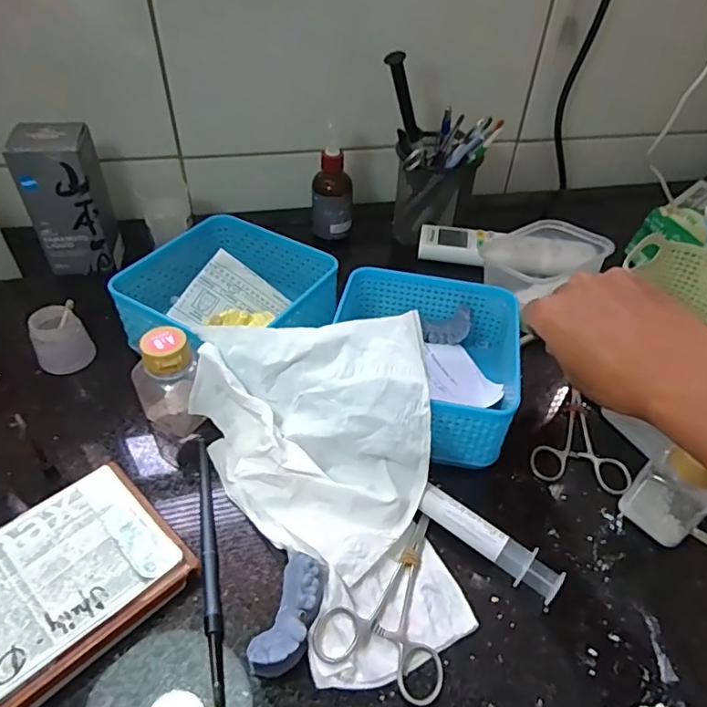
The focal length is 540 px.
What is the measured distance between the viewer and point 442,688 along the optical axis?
0.277 m

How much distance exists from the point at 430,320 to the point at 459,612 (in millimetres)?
223

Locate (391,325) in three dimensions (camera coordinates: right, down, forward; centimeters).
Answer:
(2.5, -1.8, 35.1)

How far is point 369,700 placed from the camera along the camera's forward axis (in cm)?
27.2

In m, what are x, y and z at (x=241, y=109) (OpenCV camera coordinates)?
(-0.131, -0.285, 0.648)

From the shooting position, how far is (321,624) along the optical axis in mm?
291

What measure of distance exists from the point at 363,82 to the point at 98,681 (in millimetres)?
611

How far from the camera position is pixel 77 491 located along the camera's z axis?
33.3 cm

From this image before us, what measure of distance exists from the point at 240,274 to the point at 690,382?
1.046 ft

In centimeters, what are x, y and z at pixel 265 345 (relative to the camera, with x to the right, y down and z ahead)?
(-5.7, -0.5, 35.5)

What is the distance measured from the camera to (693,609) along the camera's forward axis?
12.24 inches

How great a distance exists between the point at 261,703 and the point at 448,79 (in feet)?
2.084

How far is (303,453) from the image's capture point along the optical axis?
0.346 metres

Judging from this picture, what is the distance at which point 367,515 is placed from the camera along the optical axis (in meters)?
0.330

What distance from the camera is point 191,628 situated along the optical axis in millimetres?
296

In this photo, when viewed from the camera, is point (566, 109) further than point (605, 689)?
Yes

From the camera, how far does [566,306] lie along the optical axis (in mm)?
313

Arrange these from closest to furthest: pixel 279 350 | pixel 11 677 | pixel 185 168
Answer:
1. pixel 11 677
2. pixel 279 350
3. pixel 185 168

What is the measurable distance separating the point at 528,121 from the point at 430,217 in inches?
7.54

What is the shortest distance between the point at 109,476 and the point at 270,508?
0.101 m

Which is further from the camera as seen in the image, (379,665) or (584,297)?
(584,297)

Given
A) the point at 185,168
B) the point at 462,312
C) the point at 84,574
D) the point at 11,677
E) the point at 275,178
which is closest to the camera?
the point at 11,677

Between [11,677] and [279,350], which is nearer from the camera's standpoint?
[11,677]
